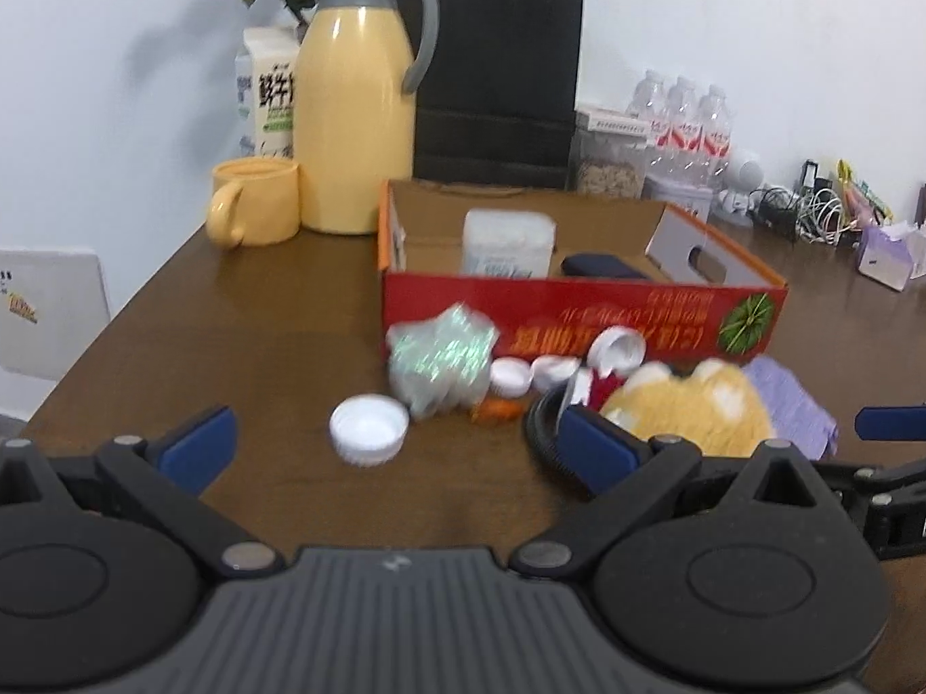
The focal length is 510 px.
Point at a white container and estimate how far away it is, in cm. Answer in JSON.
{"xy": [509, 243], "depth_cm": 36.2}
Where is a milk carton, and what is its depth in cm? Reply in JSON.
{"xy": [268, 91], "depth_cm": 57.3}
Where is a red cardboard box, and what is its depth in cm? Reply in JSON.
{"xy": [580, 311], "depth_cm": 32.1}
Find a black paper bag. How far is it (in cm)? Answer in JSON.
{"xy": [498, 70], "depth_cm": 62.3}
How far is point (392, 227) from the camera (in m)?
0.42
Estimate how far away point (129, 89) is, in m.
0.74
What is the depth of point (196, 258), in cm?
49.6
